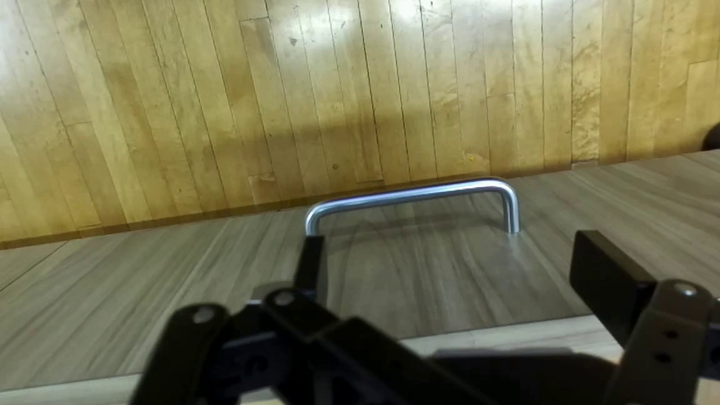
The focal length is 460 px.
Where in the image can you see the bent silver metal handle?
(413,195)

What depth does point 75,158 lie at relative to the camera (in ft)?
3.21

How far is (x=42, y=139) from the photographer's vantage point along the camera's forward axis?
96.4cm

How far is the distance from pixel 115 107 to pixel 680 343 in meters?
1.04

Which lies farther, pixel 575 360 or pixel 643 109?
pixel 643 109

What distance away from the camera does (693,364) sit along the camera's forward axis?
0.09m

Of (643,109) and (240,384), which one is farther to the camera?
(643,109)

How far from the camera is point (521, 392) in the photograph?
0.285 ft

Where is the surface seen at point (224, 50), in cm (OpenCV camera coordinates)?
(-26.3, -29.5, 89.6)

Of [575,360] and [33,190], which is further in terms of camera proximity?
[33,190]

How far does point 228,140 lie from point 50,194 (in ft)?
1.38

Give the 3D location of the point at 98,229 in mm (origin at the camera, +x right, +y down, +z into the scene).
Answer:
(-589, 61, 1039)

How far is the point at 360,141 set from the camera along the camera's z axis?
96.1 centimetres

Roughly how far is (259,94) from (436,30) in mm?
370

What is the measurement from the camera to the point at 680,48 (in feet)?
2.97

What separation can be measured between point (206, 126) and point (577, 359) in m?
0.94

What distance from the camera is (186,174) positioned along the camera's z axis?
3.232 feet

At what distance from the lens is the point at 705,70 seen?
3.022 ft
